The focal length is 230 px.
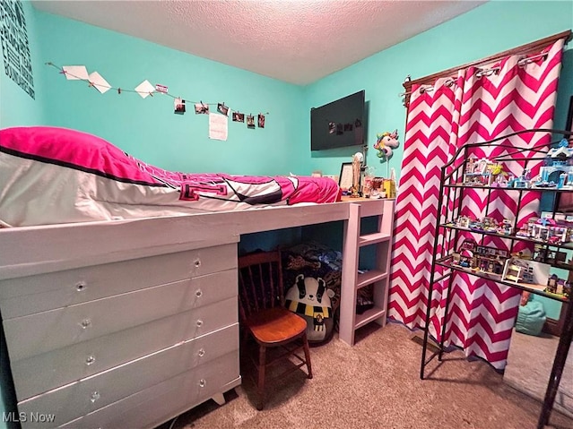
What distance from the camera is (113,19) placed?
1.82m

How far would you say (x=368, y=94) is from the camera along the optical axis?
2.36 metres

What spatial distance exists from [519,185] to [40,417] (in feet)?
7.94

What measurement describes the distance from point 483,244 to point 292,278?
1492 millimetres

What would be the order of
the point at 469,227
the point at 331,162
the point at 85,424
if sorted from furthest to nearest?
the point at 331,162, the point at 469,227, the point at 85,424

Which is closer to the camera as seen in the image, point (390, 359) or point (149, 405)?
point (149, 405)

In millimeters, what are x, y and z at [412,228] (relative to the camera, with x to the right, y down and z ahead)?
(1108, 126, 2030)

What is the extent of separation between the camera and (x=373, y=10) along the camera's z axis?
1.67 metres

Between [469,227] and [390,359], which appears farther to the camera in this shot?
[390,359]

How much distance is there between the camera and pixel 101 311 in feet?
3.30

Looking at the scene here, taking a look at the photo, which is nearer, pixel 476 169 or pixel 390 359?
pixel 476 169

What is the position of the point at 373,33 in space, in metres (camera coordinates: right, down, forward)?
(0.74, -1.53, 1.94)

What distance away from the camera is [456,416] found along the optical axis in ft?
4.32

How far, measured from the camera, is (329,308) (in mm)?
1948

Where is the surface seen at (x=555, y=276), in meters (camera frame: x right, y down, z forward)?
(1.34, 0.31, 1.15)

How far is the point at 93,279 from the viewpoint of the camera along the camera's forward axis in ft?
3.21

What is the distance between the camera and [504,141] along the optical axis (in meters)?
1.52

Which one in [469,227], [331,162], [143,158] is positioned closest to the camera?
[469,227]

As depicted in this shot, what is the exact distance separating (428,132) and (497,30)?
0.72 meters

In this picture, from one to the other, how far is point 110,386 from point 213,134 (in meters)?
2.25

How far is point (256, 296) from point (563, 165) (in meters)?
1.93

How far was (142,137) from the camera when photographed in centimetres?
219

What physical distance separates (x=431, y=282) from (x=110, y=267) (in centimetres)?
180
